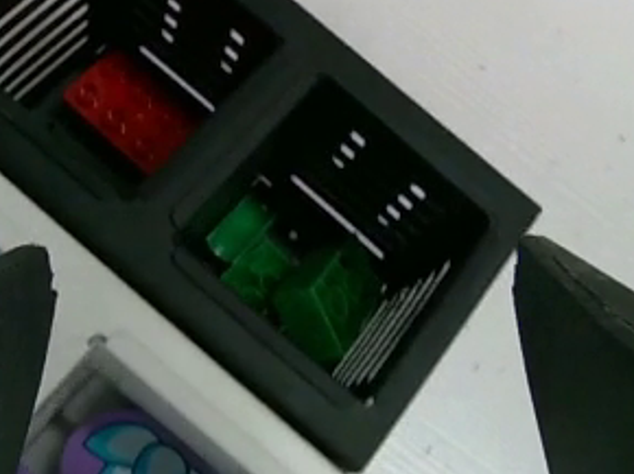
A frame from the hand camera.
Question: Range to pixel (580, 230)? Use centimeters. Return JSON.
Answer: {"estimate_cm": 44.5}

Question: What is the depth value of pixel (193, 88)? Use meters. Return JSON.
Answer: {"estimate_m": 0.349}

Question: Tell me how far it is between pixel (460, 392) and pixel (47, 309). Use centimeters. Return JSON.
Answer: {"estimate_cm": 28.6}

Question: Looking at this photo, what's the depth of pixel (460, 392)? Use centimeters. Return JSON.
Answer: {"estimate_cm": 40.5}

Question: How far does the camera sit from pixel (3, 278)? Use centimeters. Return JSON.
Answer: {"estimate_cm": 12.7}

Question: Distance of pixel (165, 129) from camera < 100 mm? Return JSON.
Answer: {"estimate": false}

